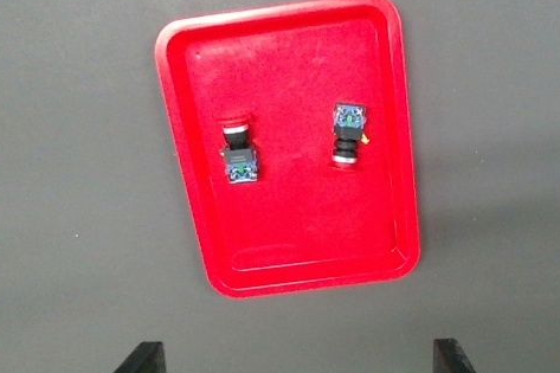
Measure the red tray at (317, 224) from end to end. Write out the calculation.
Real size ≈ 33.0 cm
Endpoints: (273, 7), (311, 288)
Size in the image = √((311 - 273)² + (288 - 7)²) = 284 px
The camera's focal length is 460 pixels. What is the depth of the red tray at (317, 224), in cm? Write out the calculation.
Distance from the camera = focal length · real size / size in the image = 460 · 33.0 / 284 = 53.5 cm
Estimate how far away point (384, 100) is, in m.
0.526
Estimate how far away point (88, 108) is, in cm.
52.9
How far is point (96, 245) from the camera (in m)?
0.582
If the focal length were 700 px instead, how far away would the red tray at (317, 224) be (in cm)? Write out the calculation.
Distance from the camera = focal length · real size / size in the image = 700 · 33.0 / 284 = 81.3 cm
